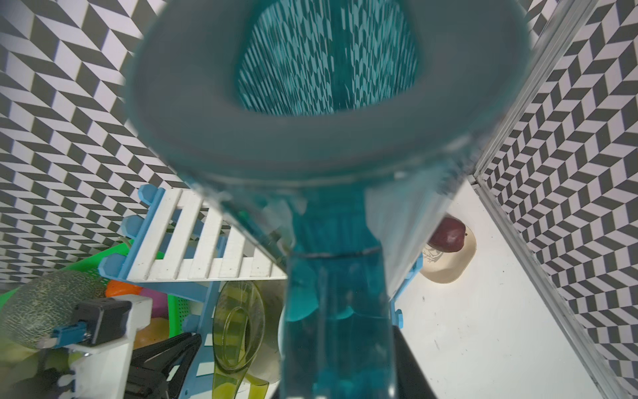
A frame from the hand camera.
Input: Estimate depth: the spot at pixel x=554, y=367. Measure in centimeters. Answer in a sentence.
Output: The spot at pixel x=554, y=367 has a depth from the camera of 38.3 cm.
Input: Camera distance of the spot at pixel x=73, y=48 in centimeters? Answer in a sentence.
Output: The range from the camera to the spot at pixel x=73, y=48 is 23.6 cm.
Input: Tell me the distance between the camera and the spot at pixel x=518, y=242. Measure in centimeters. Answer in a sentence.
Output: The spot at pixel x=518, y=242 appears at a camera distance of 48.6 cm.
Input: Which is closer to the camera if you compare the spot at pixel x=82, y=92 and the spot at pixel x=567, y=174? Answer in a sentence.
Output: Looking at the spot at pixel x=82, y=92 and the spot at pixel x=567, y=174, what sits nearer the lens is the spot at pixel x=82, y=92.
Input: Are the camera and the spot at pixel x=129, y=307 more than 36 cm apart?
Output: no
